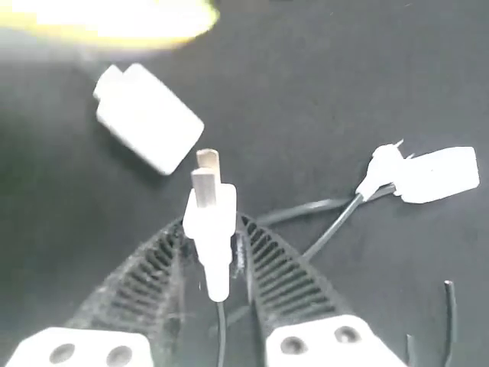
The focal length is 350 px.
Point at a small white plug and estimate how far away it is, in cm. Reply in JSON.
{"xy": [387, 160], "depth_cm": 23.3}
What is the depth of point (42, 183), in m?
0.182
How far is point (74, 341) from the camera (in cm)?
7.1
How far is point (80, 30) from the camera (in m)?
0.187
